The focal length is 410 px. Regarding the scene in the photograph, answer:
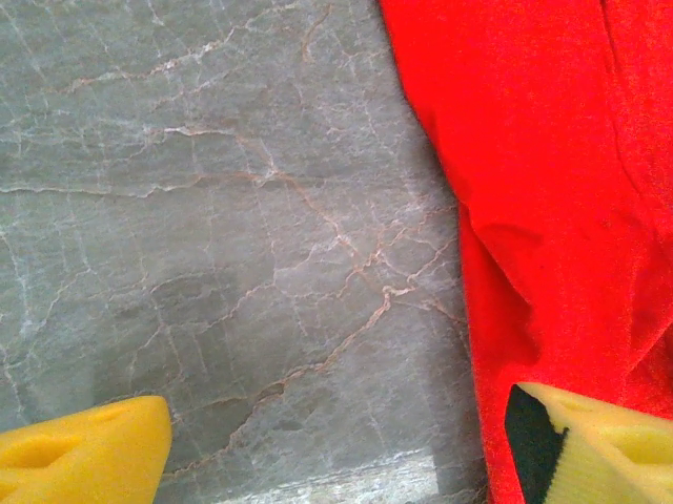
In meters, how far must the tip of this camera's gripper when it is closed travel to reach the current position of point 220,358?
0.065

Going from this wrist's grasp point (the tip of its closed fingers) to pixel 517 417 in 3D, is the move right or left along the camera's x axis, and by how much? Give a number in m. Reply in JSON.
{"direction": "right", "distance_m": 0.039}

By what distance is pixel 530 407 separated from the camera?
3.25 inches

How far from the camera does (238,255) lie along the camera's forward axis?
15.0 centimetres

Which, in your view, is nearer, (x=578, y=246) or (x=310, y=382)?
(x=310, y=382)

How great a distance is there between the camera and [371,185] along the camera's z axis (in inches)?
6.70

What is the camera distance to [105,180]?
0.140 m

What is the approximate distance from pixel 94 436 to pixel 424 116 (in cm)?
16.1

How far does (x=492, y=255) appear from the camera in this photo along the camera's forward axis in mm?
171

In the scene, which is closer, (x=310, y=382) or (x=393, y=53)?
(x=310, y=382)

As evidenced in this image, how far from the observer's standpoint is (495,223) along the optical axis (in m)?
0.172

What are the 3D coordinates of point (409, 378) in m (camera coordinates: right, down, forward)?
(0.031, 0.050, 0.166)

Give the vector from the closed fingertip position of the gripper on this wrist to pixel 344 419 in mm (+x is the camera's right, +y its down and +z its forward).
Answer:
(4, 28, 62)

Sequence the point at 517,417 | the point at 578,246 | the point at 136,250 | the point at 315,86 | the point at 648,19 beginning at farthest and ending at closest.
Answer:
the point at 648,19, the point at 578,246, the point at 315,86, the point at 136,250, the point at 517,417

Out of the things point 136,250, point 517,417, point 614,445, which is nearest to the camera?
point 614,445

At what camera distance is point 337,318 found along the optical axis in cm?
15.9

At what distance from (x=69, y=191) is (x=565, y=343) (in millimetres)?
198

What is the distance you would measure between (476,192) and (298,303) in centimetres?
8.8

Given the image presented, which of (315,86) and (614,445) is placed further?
(315,86)

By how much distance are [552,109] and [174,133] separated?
6.71 inches

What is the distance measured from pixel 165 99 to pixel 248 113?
1.17 inches

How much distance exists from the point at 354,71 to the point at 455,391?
0.461 ft

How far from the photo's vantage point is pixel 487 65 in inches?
7.35

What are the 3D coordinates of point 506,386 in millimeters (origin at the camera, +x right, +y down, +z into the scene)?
(69, 53, 163)

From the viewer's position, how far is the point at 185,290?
143 millimetres

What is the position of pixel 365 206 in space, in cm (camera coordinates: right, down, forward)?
(1.4, -1.9, 16.8)

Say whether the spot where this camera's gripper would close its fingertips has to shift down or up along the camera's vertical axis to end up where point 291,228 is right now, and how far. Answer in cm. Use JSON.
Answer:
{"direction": "up", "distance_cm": 4.4}
